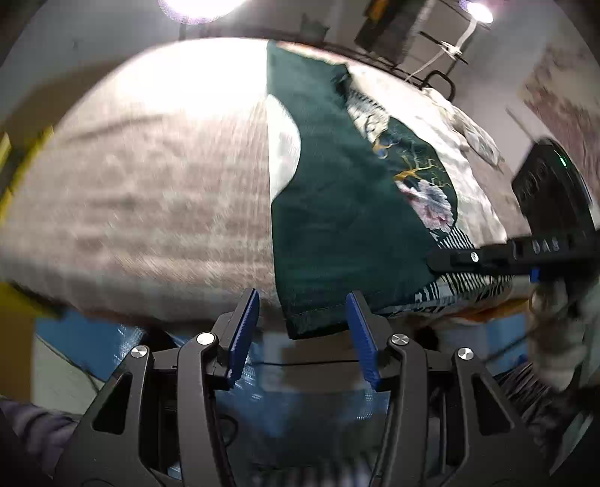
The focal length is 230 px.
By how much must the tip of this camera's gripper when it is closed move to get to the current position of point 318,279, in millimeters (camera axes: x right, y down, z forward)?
(13, -6, 23)

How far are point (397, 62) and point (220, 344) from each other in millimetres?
1163

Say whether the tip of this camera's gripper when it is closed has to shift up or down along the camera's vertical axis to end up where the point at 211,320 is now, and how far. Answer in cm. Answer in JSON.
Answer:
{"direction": "down", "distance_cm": 2.3}

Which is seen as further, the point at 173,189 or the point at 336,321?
the point at 173,189

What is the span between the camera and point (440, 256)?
0.163 metres

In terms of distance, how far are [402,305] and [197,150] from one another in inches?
8.94

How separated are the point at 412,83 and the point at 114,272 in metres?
1.394

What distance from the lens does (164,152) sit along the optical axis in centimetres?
18.6

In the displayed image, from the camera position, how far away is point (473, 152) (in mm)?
400

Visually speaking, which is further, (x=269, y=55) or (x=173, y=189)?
(x=269, y=55)

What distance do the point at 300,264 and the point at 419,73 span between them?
1836 millimetres

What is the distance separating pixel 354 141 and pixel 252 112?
126mm

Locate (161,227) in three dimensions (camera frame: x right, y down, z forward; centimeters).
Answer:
(-10.4, -0.8, 15.1)

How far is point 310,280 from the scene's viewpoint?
0.498ft

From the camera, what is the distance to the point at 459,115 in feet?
1.387

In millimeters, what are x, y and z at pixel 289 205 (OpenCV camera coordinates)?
(-8, -26, 183)

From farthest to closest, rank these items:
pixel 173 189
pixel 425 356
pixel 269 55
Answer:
1. pixel 269 55
2. pixel 173 189
3. pixel 425 356

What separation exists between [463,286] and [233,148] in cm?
26.4

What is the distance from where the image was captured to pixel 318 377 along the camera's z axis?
39.3cm

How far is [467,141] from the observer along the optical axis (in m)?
0.421

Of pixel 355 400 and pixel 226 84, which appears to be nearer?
pixel 226 84

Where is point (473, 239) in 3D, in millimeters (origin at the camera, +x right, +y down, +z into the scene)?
(216, 2, 228)

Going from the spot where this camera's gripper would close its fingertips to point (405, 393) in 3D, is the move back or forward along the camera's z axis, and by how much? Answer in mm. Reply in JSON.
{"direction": "back", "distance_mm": 81}

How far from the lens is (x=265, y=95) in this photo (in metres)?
0.269

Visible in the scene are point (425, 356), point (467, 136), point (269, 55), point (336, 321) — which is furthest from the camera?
point (467, 136)

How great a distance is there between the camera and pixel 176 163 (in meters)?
0.183

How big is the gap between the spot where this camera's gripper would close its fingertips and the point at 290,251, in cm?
4.1
